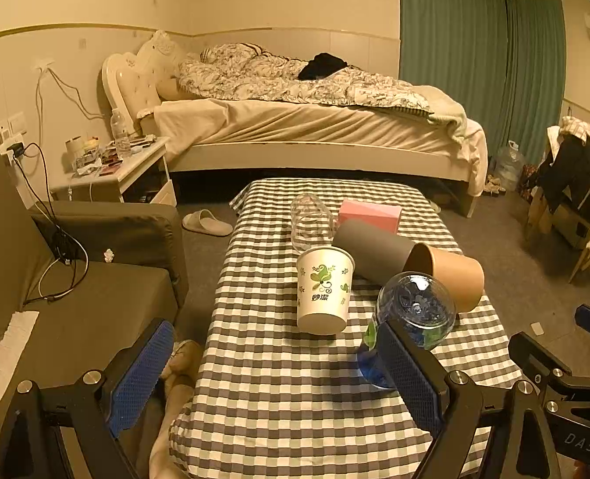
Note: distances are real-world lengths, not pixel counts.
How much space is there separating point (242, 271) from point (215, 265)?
2.612 feet

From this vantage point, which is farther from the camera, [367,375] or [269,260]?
[269,260]

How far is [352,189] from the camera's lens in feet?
1.91

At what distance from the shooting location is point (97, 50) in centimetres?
82.6

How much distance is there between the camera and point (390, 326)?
0.353 ft

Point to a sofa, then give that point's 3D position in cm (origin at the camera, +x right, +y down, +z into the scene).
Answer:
(79,298), at (-56.8, 15.3, 53.3)

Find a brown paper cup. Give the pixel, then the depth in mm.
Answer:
(449, 276), 268 mm

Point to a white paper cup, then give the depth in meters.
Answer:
(323, 293), 0.272 meters

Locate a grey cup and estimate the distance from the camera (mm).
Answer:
(372,252), 329 mm

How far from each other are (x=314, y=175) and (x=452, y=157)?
2.655 ft

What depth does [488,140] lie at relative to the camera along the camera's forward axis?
2637 millimetres

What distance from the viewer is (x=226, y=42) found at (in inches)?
82.90

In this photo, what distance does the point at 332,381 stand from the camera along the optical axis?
0.811 ft

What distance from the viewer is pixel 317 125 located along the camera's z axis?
4.041ft

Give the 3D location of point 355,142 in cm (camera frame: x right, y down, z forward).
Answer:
(31.0, -49.2, 128.5)

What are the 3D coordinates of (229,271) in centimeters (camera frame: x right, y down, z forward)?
(-9.2, 4.4, 36.9)

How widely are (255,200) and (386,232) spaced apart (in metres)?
0.28

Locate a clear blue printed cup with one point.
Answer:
[414, 315]

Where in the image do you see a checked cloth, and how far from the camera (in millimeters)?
(285,407), 222 millimeters

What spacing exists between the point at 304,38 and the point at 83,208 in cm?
252.2

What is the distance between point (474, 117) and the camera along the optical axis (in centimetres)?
250.9

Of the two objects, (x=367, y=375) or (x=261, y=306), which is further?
(x=261, y=306)

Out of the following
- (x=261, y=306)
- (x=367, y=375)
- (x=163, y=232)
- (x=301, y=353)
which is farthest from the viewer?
(x=163, y=232)
